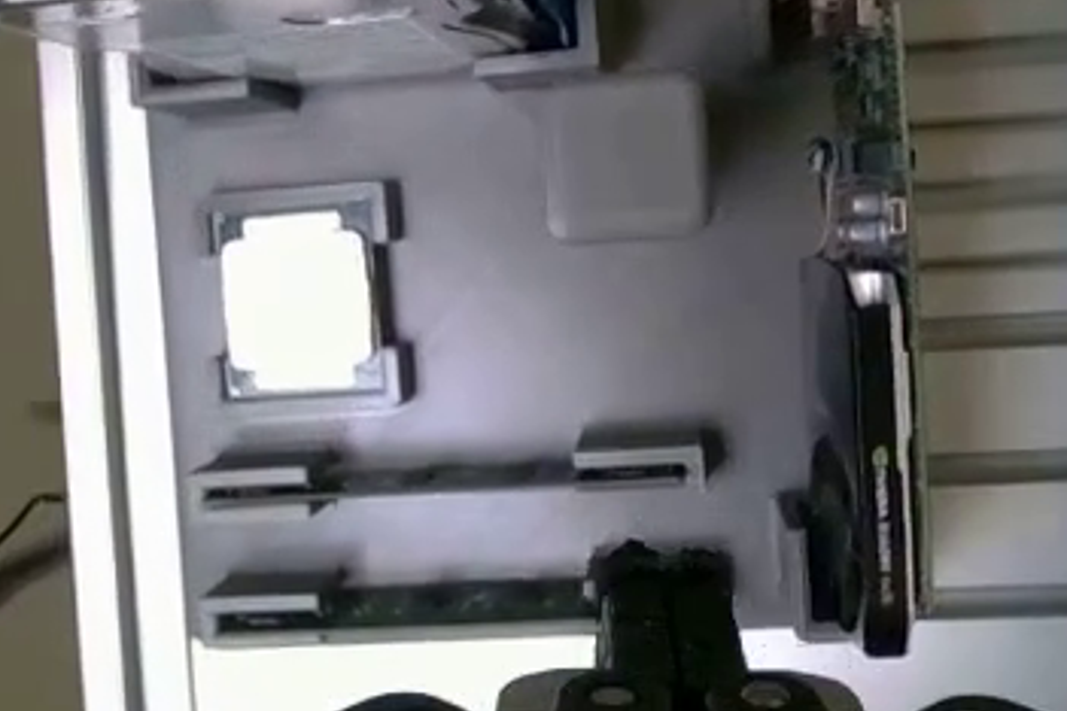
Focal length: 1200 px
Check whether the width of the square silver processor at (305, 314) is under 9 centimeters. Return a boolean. True
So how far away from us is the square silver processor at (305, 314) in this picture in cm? 33.9
